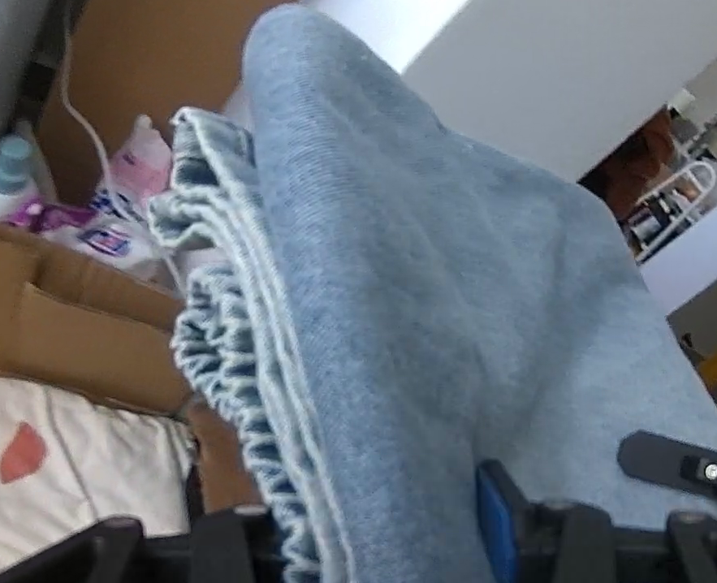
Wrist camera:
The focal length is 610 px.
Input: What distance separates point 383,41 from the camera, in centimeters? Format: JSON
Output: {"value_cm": 52.5}
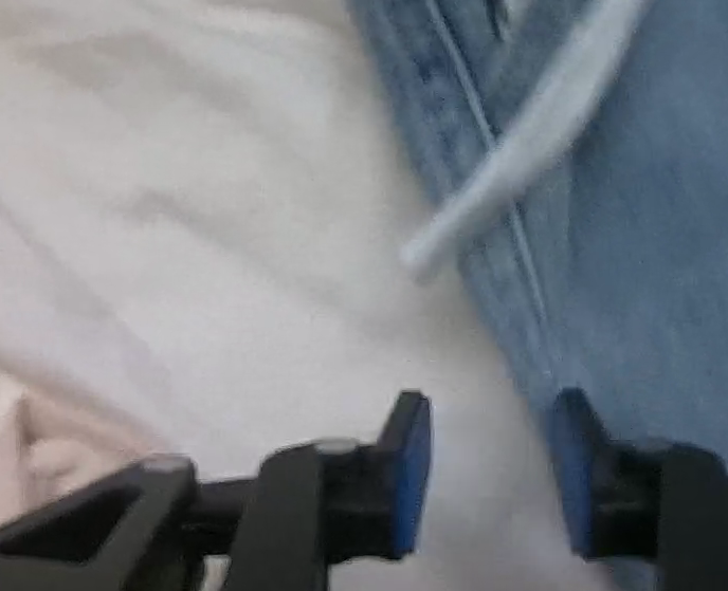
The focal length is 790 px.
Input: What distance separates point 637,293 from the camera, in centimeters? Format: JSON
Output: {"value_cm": 16.1}
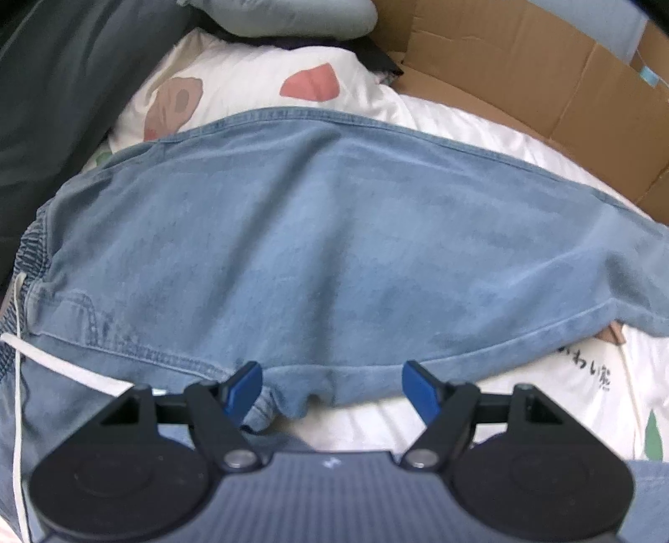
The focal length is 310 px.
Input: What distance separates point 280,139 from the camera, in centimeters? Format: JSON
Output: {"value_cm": 24.7}
